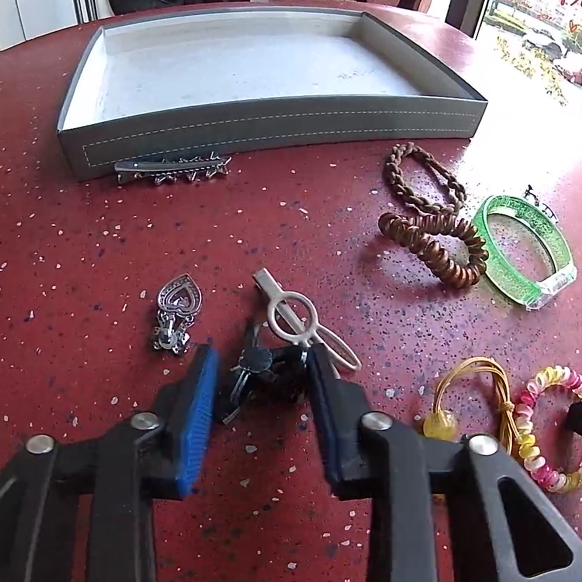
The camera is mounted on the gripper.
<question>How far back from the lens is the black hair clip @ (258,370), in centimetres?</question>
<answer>11.2 centimetres</answer>
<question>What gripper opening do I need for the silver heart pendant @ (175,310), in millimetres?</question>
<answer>16 millimetres</answer>
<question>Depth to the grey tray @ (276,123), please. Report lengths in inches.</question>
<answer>7.4 inches</answer>
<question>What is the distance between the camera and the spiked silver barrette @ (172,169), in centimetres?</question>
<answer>18.1 centimetres</answer>
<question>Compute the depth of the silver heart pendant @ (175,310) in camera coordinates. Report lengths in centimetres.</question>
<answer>13.4 centimetres</answer>
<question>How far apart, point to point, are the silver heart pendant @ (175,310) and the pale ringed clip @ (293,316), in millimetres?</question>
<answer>46 millimetres</answer>
